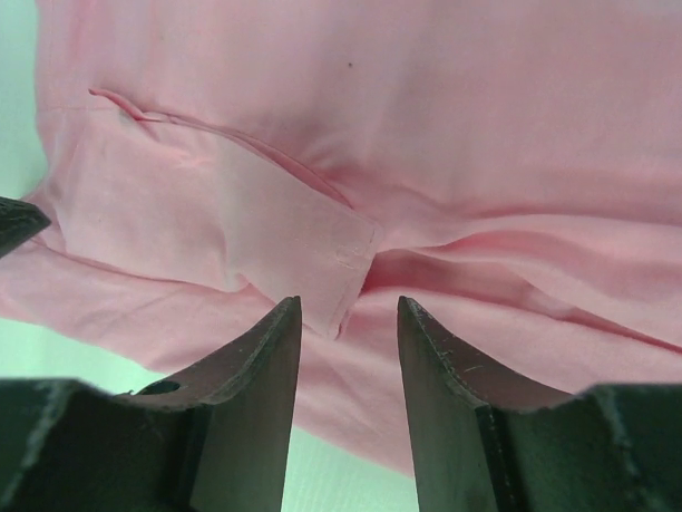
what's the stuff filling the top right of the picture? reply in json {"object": "pink cloth"}
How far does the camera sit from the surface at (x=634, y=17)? 0.168 m
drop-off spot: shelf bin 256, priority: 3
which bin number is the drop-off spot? bin 256
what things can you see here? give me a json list ["pink cloth", "black gripper fingers", "pale green surface"]
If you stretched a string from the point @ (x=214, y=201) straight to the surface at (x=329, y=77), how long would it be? 0.086 m
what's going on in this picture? a black two-fingered gripper is held over a wrinkled, partly folded pink cloth lying on a pale greenish surface.
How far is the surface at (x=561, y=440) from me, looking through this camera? 0.041 m
